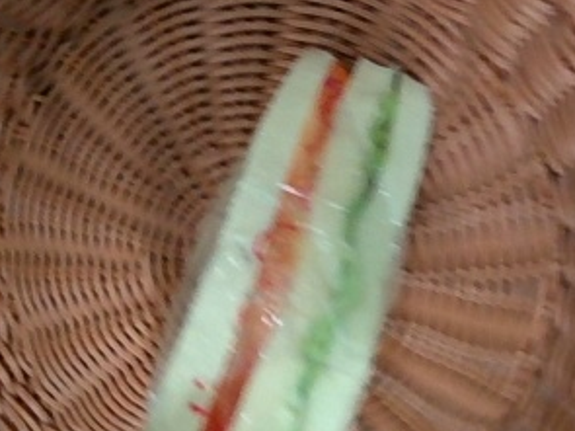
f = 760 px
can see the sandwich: Y.
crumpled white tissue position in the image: Can't see any crumpled white tissue.
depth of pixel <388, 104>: 24.0 cm.
